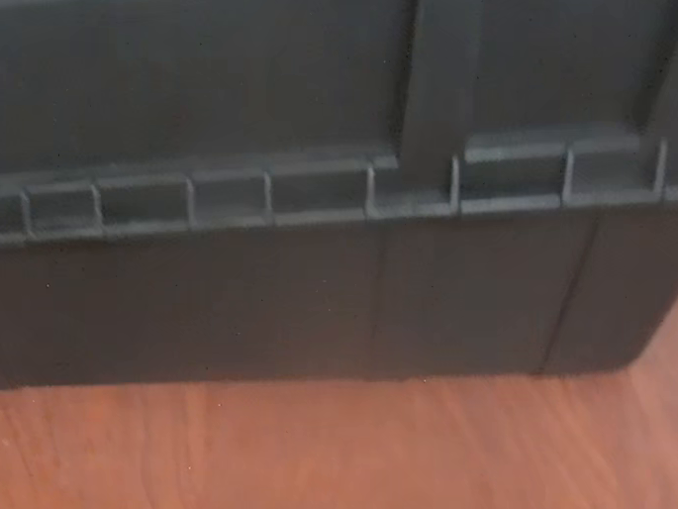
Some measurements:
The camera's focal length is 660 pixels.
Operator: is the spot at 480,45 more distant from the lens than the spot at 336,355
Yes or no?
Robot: no
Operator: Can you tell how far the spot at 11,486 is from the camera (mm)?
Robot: 270 mm, roughly.
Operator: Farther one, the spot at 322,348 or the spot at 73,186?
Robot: The spot at 322,348 is the farther one.
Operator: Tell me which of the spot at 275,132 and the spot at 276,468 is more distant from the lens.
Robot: Looks like the spot at 276,468.
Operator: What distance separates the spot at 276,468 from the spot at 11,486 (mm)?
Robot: ~123 mm
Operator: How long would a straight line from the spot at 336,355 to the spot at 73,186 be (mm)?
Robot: They're about 140 mm apart.
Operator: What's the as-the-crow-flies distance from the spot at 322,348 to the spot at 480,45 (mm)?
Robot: 136 mm
